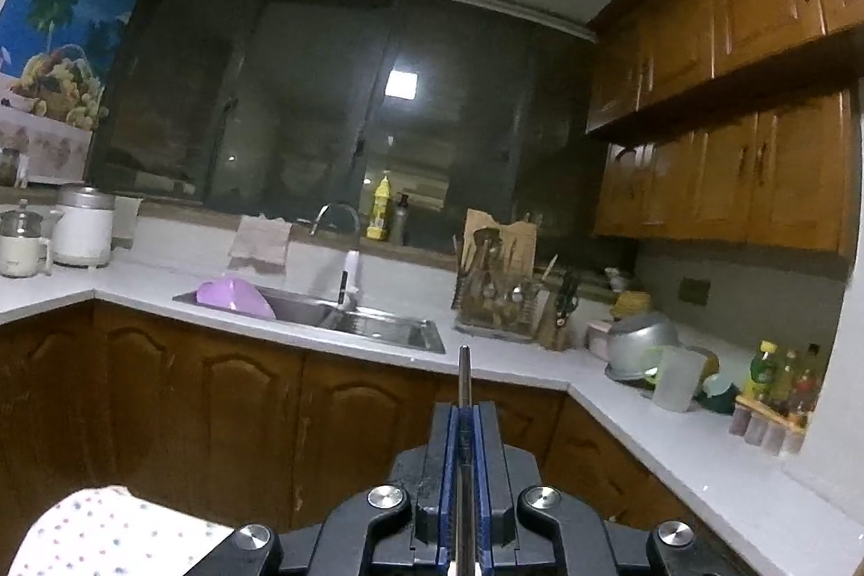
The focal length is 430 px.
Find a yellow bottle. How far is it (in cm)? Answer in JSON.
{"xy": [377, 222], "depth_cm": 156.6}
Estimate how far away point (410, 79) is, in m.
1.677
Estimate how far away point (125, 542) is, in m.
0.285
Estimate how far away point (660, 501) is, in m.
0.659
